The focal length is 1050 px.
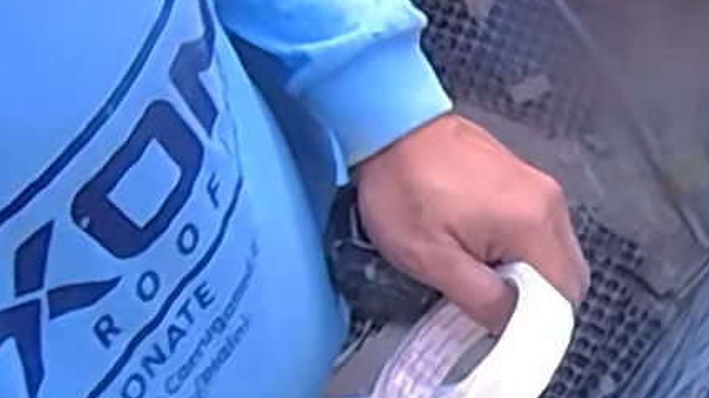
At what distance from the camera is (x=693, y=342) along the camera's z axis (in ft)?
3.993

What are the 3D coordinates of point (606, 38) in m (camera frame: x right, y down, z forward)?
(0.371, -0.236, 1.510)

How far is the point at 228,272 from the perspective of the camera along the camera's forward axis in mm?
356

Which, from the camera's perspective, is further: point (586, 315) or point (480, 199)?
point (586, 315)

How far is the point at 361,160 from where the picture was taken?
46.9cm

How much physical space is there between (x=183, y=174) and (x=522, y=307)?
0.166 metres

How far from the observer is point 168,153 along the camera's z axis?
0.309 meters

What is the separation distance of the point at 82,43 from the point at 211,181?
0.076 meters

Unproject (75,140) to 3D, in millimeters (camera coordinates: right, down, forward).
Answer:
(-72, -15, 279)

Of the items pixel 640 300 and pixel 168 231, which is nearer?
pixel 168 231

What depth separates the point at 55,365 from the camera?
0.312m

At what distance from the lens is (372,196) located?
462mm

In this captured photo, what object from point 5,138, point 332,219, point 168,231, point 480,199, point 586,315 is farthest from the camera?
point 586,315

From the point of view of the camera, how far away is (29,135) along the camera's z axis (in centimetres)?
26.7

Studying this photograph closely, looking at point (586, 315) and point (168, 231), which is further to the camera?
point (586, 315)

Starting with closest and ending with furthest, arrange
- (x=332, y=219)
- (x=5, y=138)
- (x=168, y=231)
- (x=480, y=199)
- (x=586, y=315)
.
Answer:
(x=5, y=138) → (x=168, y=231) → (x=480, y=199) → (x=332, y=219) → (x=586, y=315)

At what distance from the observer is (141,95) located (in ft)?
0.955

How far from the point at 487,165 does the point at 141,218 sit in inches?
7.67

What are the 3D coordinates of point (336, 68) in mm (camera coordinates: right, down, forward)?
(-8, -57, 456)

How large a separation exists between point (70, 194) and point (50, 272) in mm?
25

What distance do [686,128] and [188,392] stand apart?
1.234 metres

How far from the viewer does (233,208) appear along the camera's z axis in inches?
13.82

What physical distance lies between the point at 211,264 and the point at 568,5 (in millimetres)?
1283
